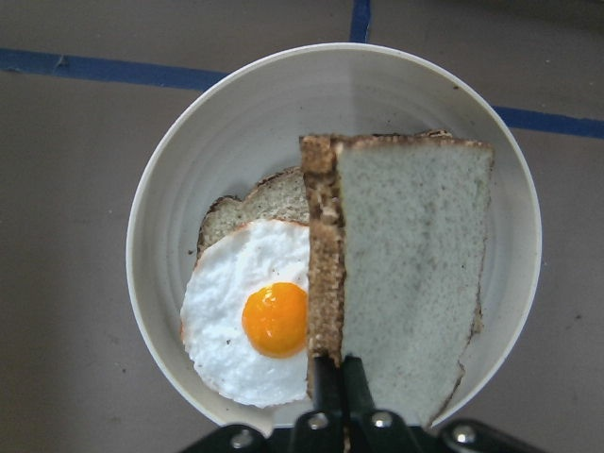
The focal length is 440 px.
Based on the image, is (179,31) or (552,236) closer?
(179,31)

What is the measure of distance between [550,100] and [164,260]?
0.714 feet

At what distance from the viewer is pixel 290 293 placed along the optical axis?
0.662ft

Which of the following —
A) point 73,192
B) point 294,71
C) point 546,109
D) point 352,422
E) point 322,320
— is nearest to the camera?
point 352,422

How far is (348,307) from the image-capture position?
0.14 m

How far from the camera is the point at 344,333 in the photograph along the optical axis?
0.478ft

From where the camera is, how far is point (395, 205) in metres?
0.15

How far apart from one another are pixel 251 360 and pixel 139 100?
0.14 meters

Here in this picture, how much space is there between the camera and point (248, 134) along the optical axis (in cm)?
20.7

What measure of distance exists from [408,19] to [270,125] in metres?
0.09

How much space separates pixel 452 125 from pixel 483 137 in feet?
0.05

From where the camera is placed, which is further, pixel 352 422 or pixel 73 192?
pixel 73 192

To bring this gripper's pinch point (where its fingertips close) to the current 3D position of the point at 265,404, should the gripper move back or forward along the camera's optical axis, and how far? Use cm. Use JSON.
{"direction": "forward", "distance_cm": 5.6}

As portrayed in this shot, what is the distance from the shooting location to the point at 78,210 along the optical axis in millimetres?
216

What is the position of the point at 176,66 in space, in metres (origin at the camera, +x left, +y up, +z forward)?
(0.062, 0.077, 0.211)

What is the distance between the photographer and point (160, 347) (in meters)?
0.20

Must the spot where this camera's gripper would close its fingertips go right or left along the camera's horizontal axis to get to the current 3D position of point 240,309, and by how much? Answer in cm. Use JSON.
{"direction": "left", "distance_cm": 4.1}

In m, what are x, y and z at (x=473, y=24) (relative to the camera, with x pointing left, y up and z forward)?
(-0.087, 0.104, 0.225)

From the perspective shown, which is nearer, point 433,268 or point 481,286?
point 433,268

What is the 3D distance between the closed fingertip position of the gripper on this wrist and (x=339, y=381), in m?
0.02

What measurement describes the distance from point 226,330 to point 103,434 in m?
0.10

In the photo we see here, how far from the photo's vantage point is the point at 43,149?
0.689 ft

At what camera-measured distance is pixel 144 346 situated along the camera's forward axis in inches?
9.09

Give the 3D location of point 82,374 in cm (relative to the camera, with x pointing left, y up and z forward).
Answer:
(11.6, -7.7, 22.9)

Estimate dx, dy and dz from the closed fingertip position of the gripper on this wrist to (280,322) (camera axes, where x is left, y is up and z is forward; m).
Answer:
(0.022, 0.014, 0.040)

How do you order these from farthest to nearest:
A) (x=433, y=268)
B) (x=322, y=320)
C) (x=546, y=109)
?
(x=546, y=109) > (x=433, y=268) > (x=322, y=320)

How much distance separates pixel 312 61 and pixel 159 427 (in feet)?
0.67
